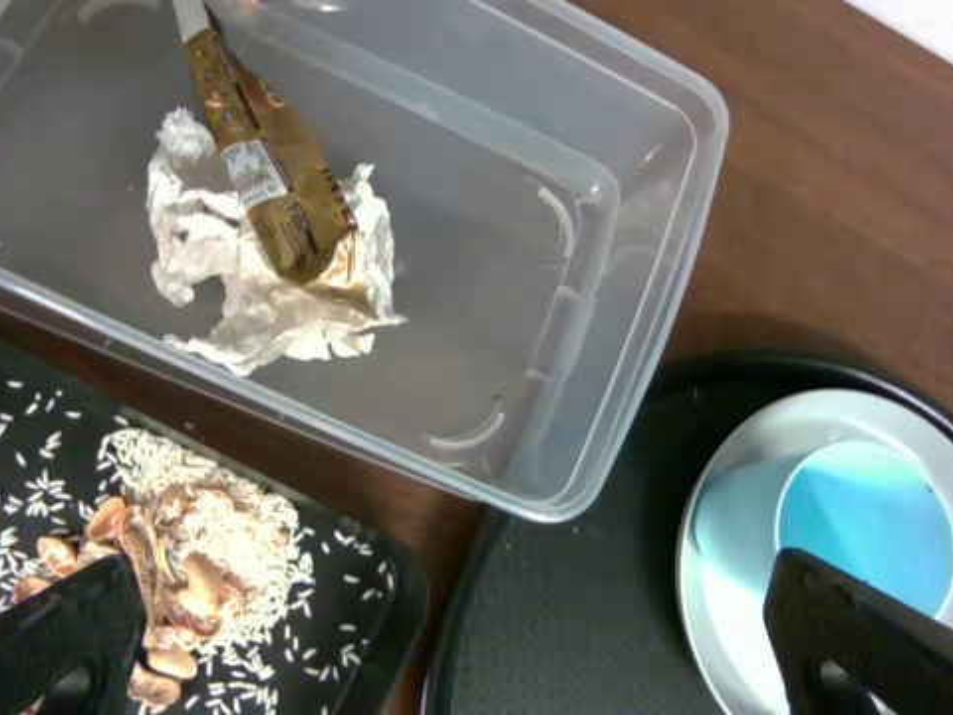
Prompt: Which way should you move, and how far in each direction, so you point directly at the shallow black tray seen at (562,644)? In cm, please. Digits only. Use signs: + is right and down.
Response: [4.9, 18.5]

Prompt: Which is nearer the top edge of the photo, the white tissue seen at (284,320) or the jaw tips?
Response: The white tissue seen at (284,320)

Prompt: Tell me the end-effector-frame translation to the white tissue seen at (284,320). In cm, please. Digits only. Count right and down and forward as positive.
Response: [-7.1, 3.0, 17.3]

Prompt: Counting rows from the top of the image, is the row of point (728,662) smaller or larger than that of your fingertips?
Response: Larger

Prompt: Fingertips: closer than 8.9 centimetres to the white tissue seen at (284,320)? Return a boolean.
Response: False

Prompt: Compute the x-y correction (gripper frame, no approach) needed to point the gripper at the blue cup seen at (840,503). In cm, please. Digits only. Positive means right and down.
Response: [17.0, 11.1]

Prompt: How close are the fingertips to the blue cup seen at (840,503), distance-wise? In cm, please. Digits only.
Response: 25.7

